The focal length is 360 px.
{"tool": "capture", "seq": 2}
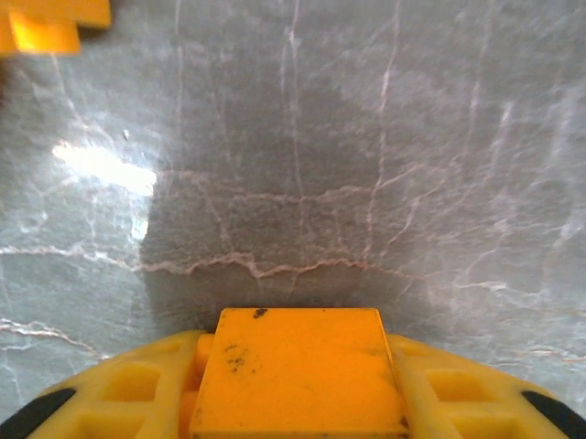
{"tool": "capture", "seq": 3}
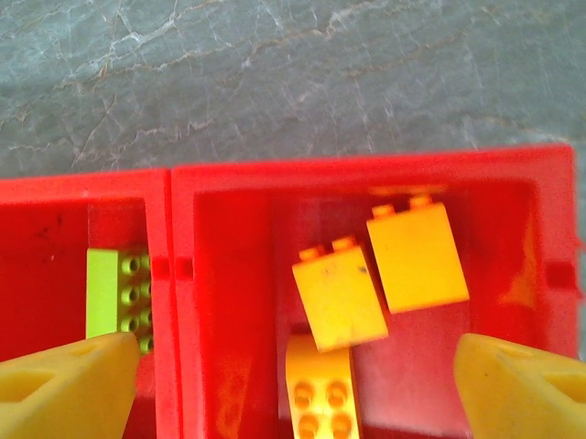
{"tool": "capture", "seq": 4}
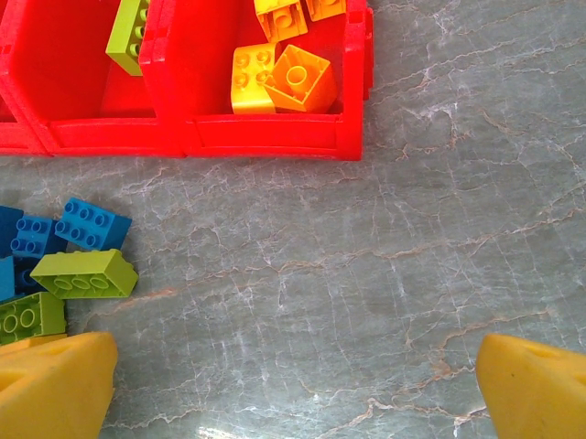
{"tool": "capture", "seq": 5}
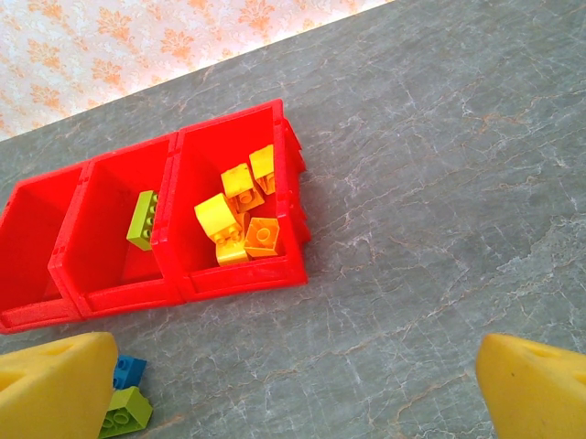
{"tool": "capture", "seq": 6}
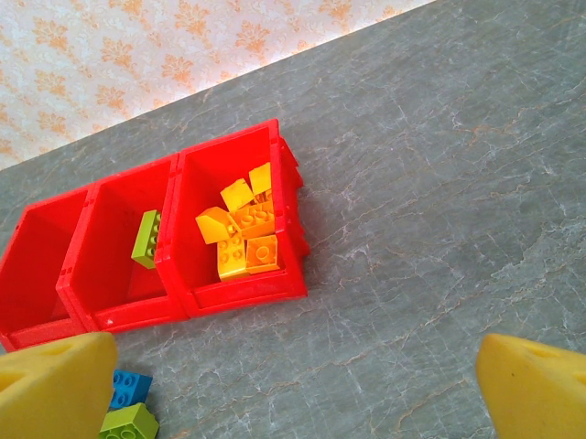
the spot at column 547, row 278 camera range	279 mm
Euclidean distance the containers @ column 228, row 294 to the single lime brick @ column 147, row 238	147 mm
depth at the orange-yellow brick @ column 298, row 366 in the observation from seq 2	71 mm
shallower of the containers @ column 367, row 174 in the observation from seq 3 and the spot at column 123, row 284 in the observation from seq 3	The containers @ column 367, row 174 in the observation from seq 3
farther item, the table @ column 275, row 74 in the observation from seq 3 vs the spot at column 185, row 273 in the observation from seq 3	The table @ column 275, row 74 in the observation from seq 3
